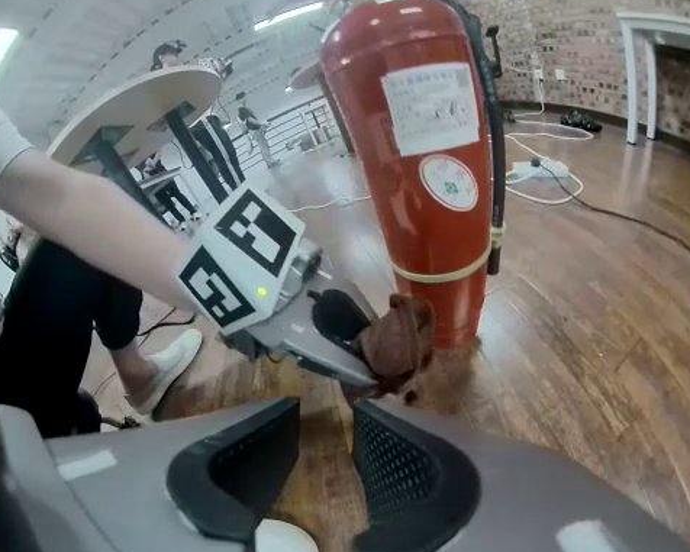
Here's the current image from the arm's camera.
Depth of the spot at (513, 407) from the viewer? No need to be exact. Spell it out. One hundred ninety-nine millimetres
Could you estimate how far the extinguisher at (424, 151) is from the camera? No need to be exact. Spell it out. One hundred forty-three millimetres
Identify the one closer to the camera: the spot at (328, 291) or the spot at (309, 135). The spot at (328, 291)
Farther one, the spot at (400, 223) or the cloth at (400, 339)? The spot at (400, 223)
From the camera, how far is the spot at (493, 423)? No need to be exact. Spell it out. One hundred ninety-five millimetres
